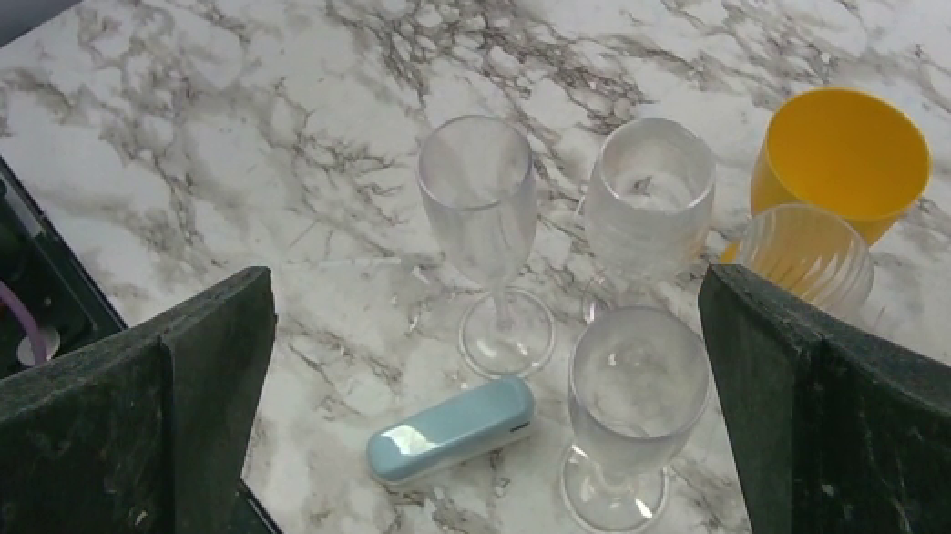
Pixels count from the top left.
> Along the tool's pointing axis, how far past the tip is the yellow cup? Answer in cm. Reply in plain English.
In the pointing direction, the distance still to close between the jaws and the yellow cup is 18.8 centimeters.
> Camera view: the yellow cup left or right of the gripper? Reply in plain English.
The lateral correction needed for the yellow cup is to the right.
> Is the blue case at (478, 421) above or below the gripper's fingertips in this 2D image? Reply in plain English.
In the 2D image, the blue case at (478, 421) is below the gripper's fingertips.
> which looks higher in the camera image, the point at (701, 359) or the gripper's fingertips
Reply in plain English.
The gripper's fingertips are higher in the camera image.
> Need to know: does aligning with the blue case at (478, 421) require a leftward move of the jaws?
yes
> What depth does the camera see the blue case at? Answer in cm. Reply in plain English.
Along the camera's viewing axis, the blue case is 42.2 centimeters out.
